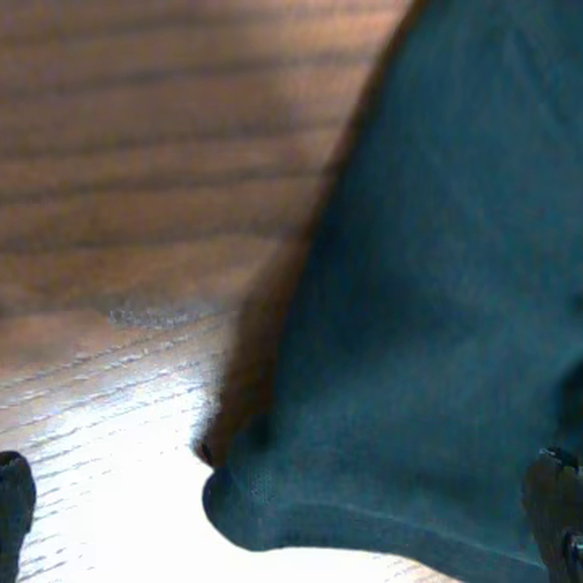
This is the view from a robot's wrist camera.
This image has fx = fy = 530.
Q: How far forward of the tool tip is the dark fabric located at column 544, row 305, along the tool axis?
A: 0.080 m ahead.
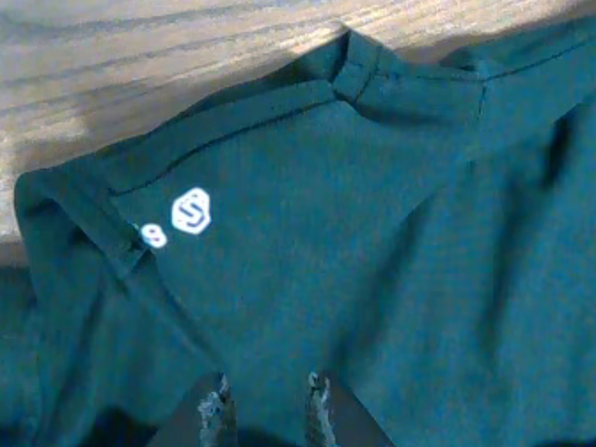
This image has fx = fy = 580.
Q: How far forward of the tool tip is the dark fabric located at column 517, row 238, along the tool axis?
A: 0.166 m ahead.
